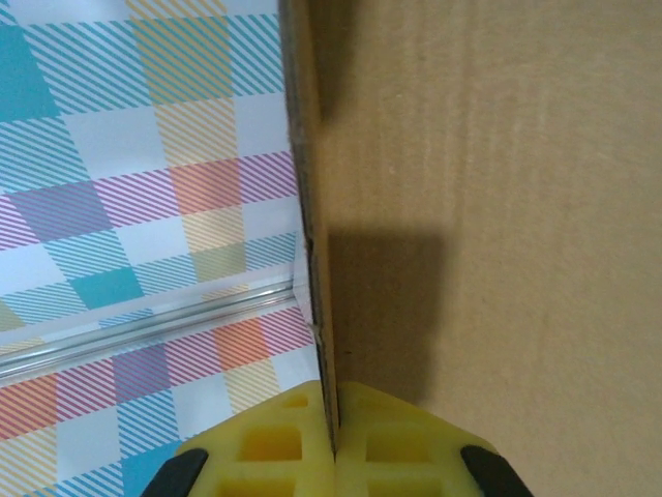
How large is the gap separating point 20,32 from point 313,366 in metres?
0.608

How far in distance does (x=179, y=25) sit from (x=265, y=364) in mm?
545

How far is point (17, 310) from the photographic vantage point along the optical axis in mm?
595

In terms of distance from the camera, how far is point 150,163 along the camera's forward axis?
0.487m

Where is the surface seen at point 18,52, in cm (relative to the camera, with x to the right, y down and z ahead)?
(-27.1, -17.4, 35.4)

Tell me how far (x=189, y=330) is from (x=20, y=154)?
1.373 ft

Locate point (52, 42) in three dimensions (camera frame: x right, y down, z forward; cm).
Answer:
(-24.3, -18.4, 35.7)

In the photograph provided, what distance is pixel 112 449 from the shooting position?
0.620 m

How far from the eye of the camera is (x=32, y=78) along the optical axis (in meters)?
0.373

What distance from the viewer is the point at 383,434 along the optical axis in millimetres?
70

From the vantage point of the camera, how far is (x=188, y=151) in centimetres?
49.4

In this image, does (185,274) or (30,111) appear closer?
(30,111)

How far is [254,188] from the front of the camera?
579 millimetres

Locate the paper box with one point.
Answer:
[497, 208]

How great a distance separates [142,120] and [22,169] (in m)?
0.139

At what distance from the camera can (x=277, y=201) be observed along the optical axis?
614mm

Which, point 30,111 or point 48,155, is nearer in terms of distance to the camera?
point 30,111

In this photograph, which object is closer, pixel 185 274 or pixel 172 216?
pixel 172 216
